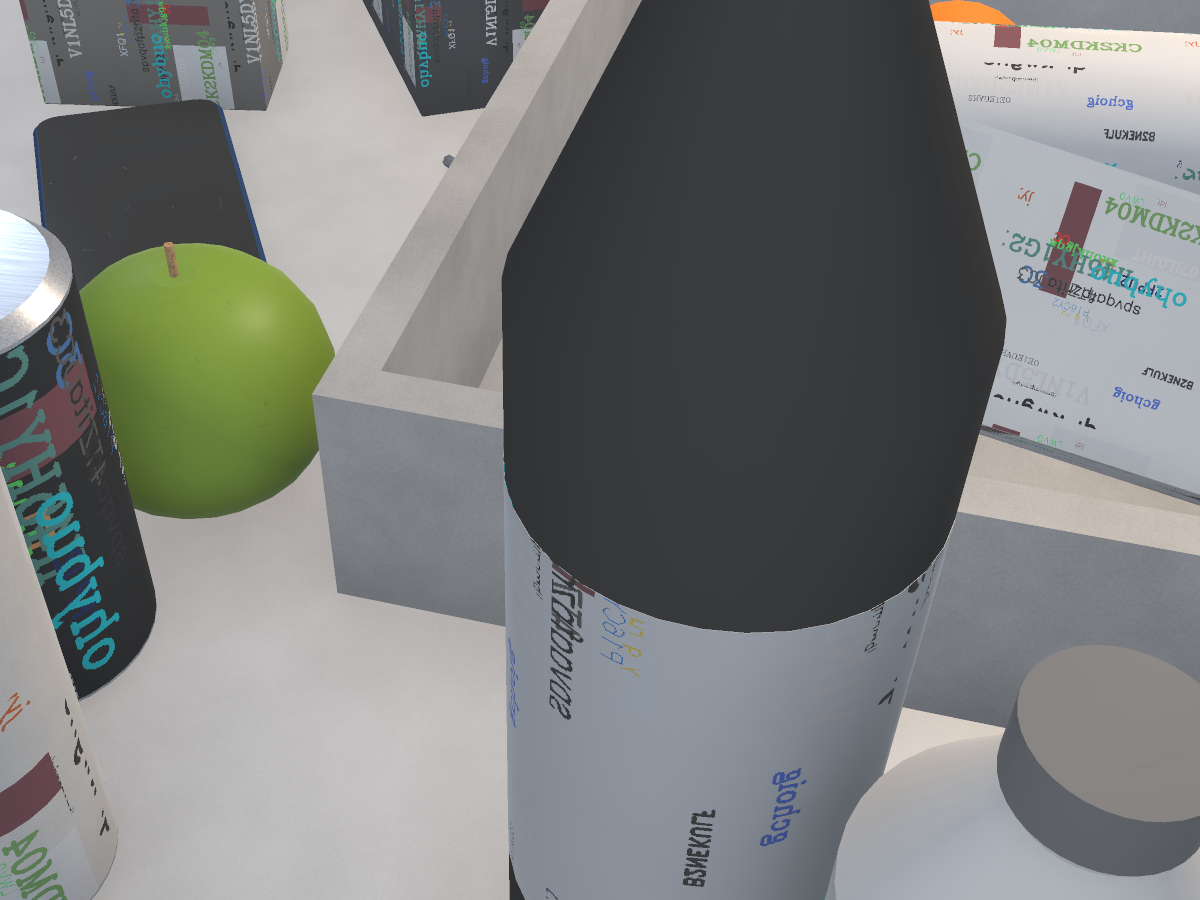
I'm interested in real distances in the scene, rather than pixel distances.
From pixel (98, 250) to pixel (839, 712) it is 38.6 cm.
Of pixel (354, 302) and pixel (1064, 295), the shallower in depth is pixel (1064, 295).
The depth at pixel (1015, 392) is 38.2 cm.
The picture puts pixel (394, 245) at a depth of 55.0 cm.
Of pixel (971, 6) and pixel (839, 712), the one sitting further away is pixel (971, 6).
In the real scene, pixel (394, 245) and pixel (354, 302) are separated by 3.9 cm, point to point.
